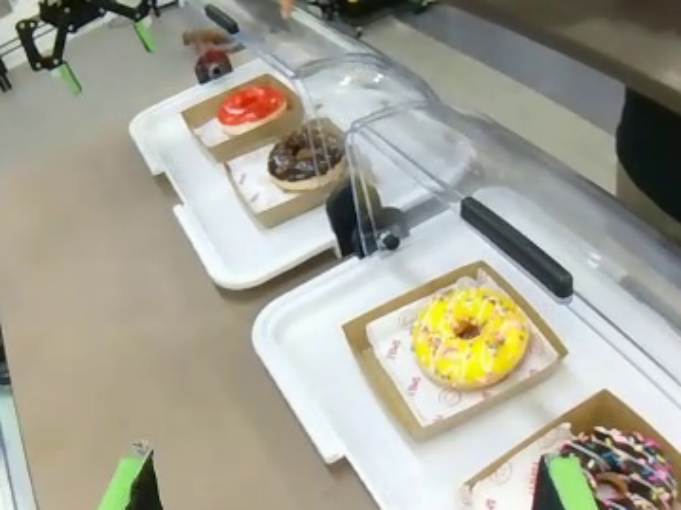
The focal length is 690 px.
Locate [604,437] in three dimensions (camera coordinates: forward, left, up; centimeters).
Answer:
(44.8, -18.6, -12.6)

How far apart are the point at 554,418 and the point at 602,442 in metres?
0.064

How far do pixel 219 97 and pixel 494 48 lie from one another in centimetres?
206.1

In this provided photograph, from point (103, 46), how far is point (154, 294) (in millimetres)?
3263

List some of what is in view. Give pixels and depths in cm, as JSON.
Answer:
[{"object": "yellow donut", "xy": [471, 336], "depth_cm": 55.4}]

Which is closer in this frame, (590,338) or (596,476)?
(596,476)

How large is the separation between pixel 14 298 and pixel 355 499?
0.507 m

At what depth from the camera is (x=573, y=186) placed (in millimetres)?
467

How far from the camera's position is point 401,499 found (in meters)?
0.485

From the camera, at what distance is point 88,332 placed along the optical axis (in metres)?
0.699

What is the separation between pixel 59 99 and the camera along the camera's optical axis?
10.327ft

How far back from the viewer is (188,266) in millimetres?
742

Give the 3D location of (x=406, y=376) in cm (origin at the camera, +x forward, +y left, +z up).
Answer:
(56.2, -5.5, -10.0)

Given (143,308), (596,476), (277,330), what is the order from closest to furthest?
(596,476), (277,330), (143,308)

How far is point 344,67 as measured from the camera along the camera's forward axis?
635 mm

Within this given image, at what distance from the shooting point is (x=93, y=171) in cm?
93.5

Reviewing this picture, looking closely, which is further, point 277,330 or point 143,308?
point 143,308

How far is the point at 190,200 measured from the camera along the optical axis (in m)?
0.820
